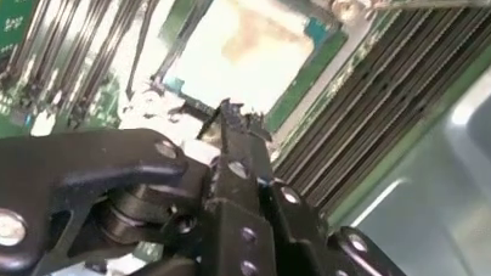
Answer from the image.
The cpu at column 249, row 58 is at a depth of 7.3 inches.
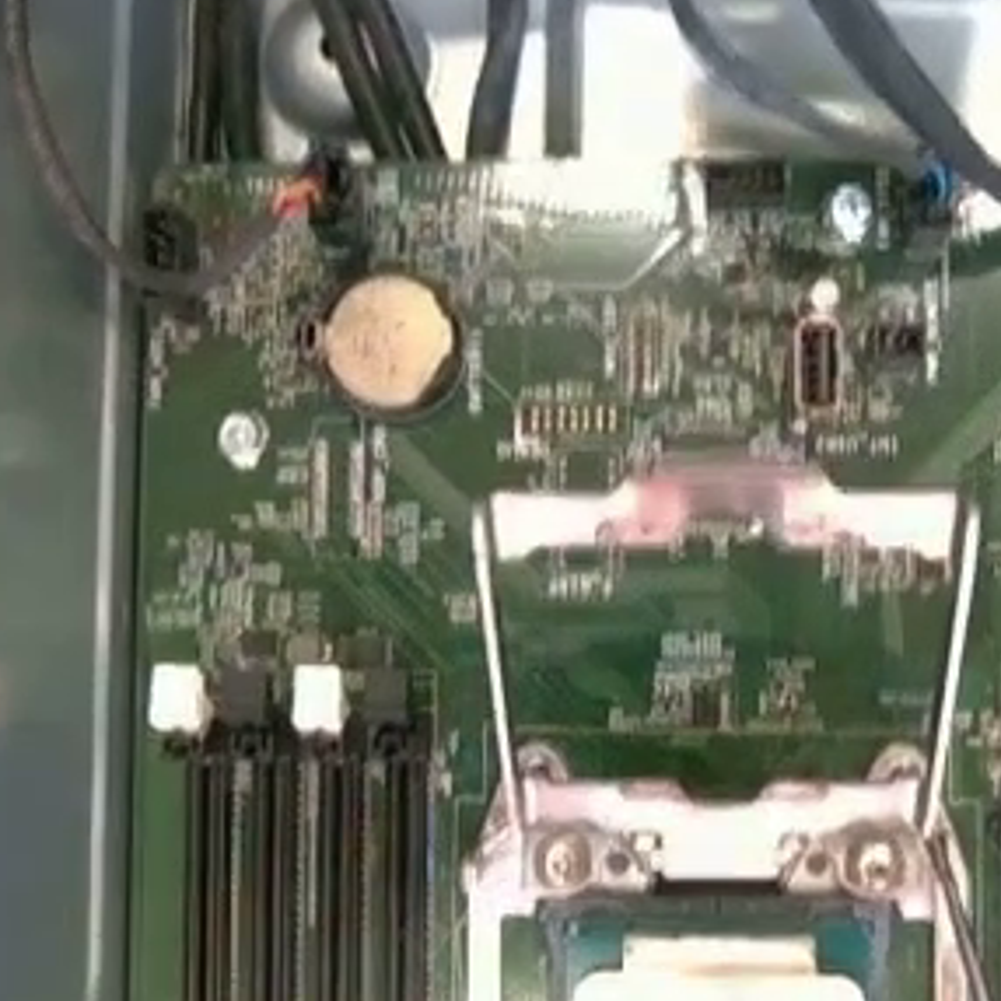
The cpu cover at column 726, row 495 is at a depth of 8.3 inches.
